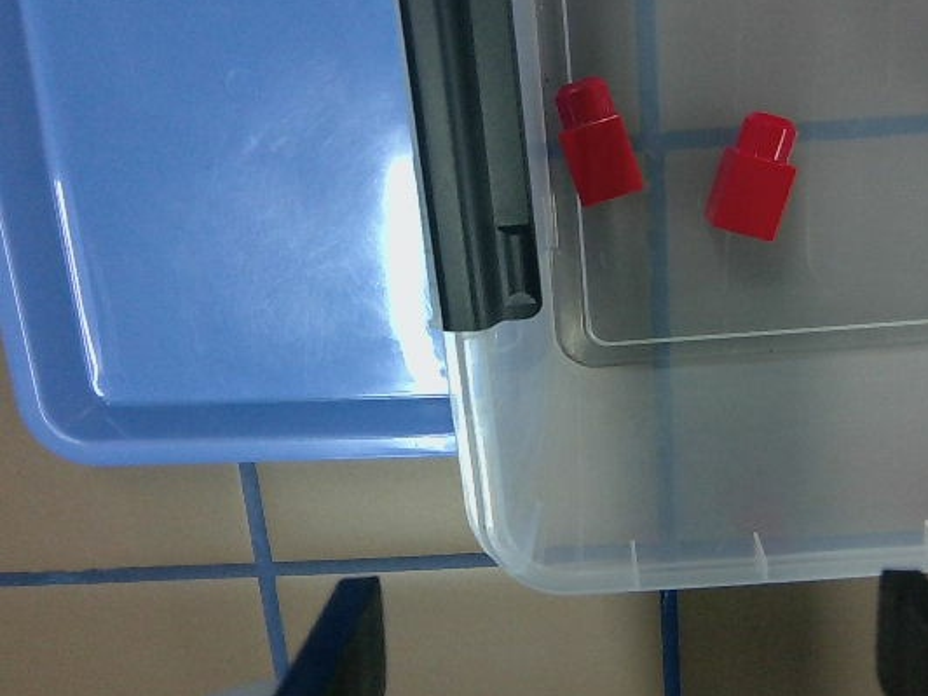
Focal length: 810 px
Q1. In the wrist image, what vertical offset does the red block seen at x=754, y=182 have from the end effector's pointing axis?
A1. Up: 8.7 cm.

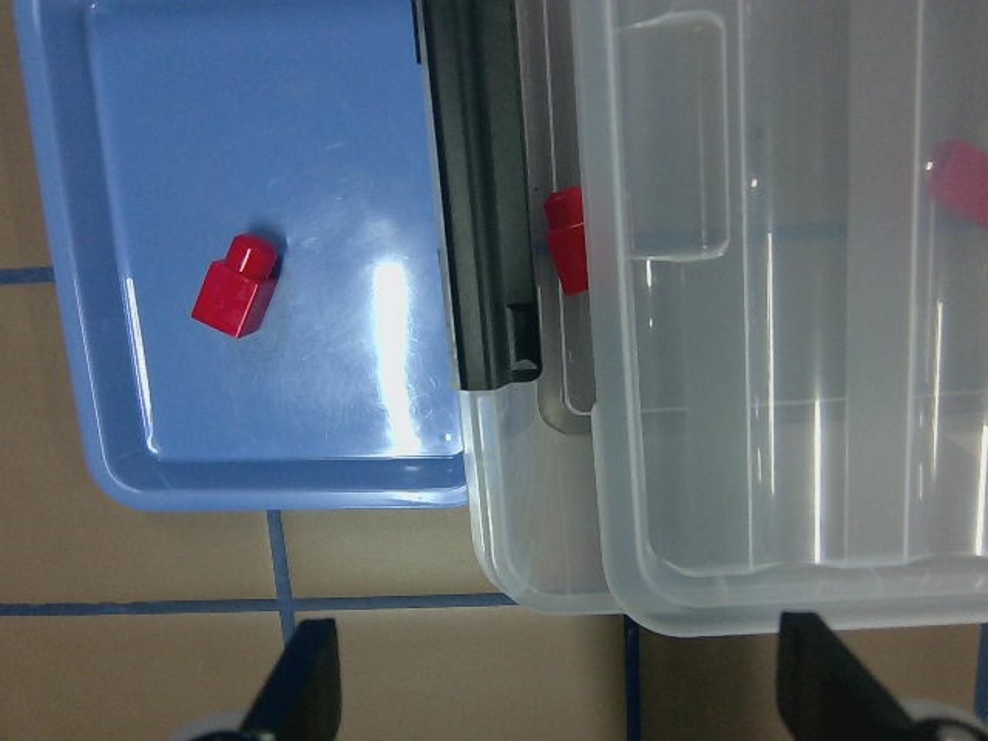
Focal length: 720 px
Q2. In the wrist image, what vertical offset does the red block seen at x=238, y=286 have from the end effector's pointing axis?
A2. Up: 7.9 cm.

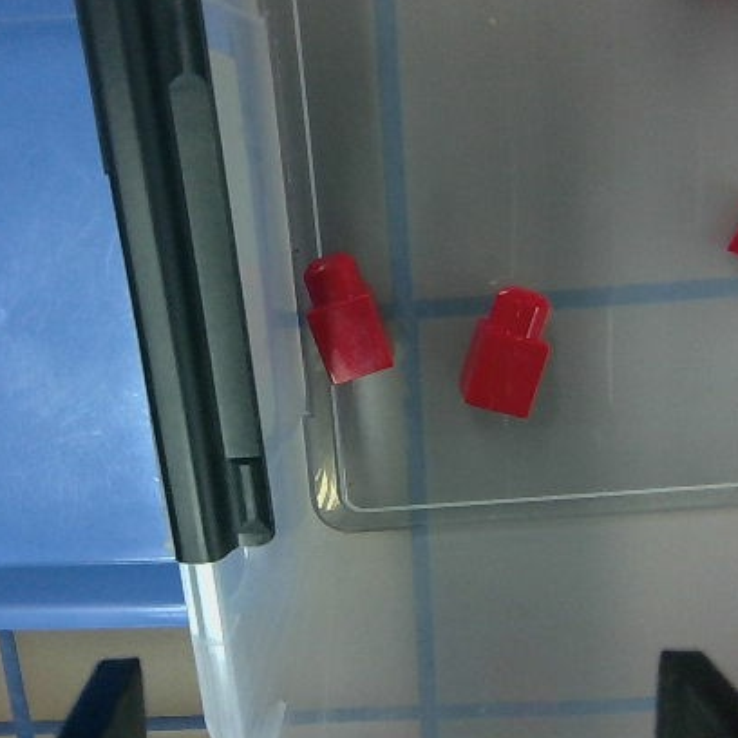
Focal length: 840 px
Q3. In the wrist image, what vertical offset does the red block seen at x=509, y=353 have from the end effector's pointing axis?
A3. Up: 4.0 cm.

